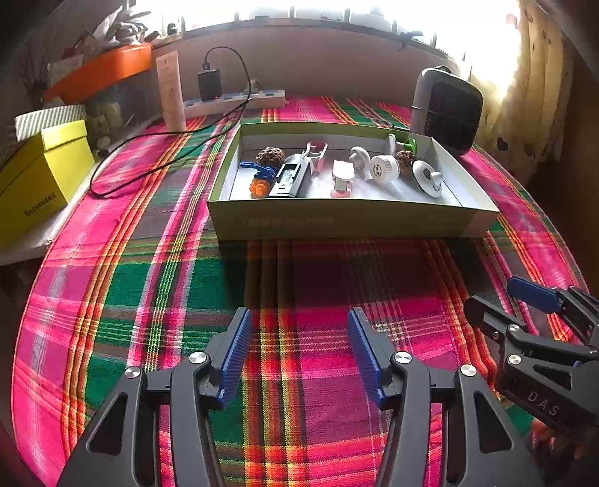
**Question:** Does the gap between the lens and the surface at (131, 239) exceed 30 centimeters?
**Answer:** No.

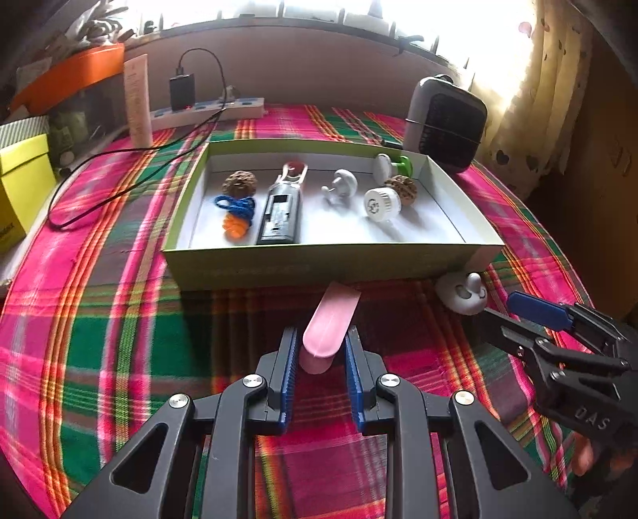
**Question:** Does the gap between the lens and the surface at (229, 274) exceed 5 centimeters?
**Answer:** Yes.

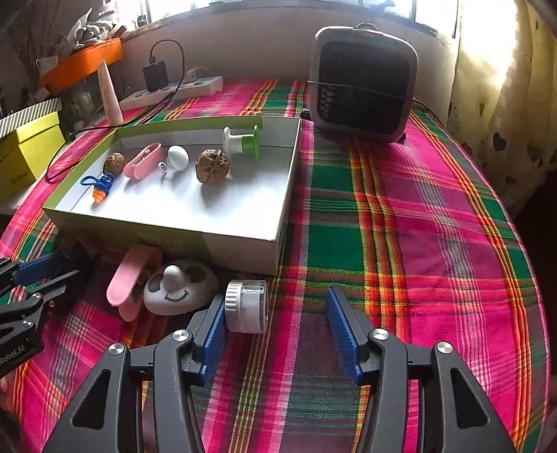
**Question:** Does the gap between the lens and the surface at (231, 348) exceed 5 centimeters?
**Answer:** Yes.

